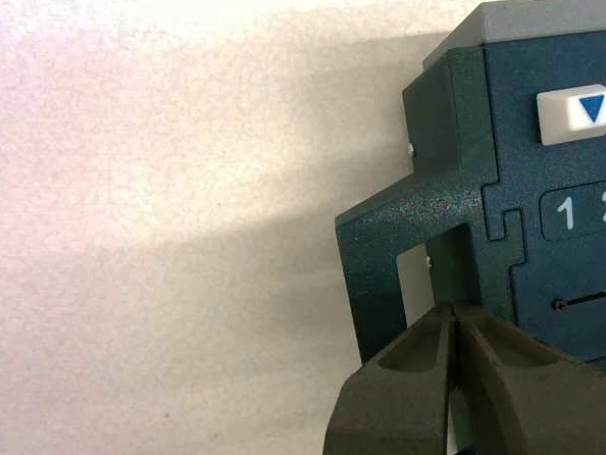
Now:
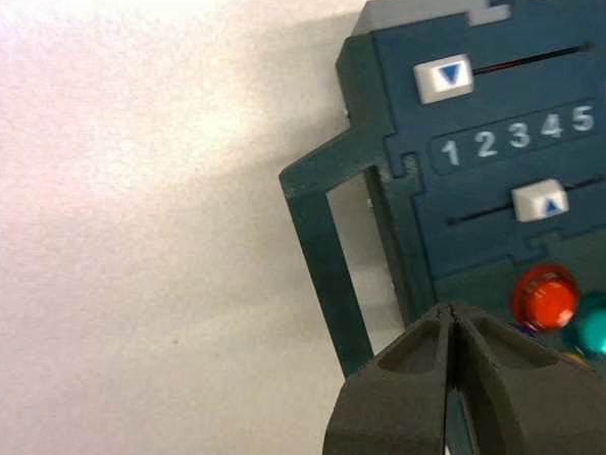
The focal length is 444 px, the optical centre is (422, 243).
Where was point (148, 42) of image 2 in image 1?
[180, 47]
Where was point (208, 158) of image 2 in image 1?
[235, 192]
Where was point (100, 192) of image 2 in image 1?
[97, 223]
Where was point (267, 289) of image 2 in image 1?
[288, 356]
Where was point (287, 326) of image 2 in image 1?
[306, 404]
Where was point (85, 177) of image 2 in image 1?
[81, 202]
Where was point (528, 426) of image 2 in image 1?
on the gripper
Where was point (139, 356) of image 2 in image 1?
[118, 430]
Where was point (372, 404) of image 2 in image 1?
on the gripper
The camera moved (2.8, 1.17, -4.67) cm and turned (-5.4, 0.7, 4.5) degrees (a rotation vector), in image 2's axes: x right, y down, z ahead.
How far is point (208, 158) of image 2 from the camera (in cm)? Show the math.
Same point in image 1: (235, 192)
Lens distortion: small
Corrected for the turn = (235, 192) rotated by (5.4, -0.7, -4.5) degrees = (221, 164)
Parallax in x = 221 - 208 = 13 px
Pixels from centre = 221 - 422 = -201 px
Depth = (focal length * move right - pixels from centre * move ahead) / parallax = (444 * 2.8 - (-201) * (-4.67)) / 13 = (1243.2 - 938.67) / 13 = 304.53 / 13 = 23.4 cm
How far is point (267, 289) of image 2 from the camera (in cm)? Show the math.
Same point in image 1: (288, 356)
Lens distortion: small
Corrected for the turn = (288, 356) rotated by (5.4, -0.7, -4.5) degrees = (292, 323)
Parallax in y = 323 - 289 = 34 px
Pixels from centre = 323 - 243 = 80 px
Depth = (focal length * move down - pixels from centre * move ahead) / parallax = (444 * 1.17 - 80 * (-4.67)) / 34 = (519.48 - (-373.6)) / 34 = 893.08 / 34 = 26.3 cm
